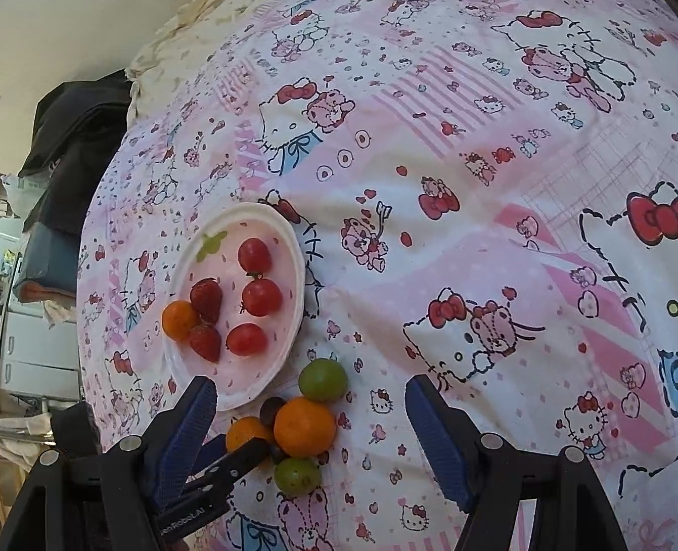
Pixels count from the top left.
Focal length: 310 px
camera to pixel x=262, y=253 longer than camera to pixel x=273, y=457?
yep
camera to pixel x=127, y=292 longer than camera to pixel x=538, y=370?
yep
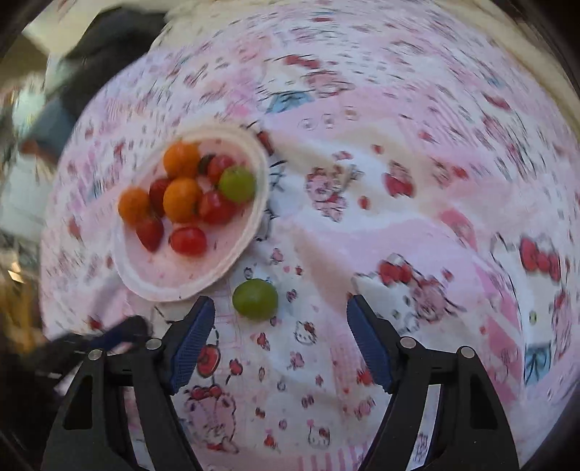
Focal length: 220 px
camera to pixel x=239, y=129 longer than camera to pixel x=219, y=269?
yep
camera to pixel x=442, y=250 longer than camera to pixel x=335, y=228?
nope
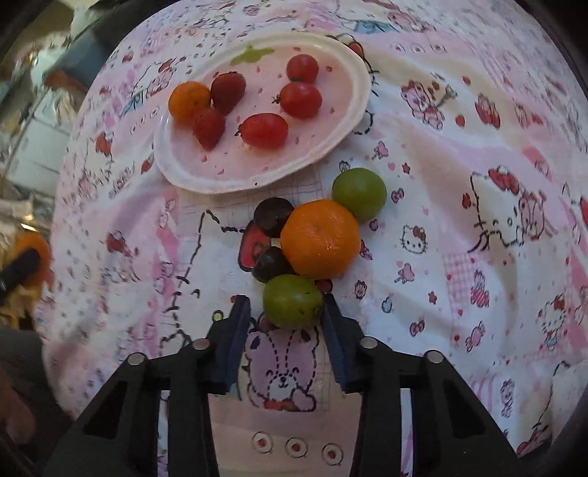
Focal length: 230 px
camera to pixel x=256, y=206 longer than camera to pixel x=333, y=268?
yep
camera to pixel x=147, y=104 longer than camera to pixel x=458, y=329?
yep
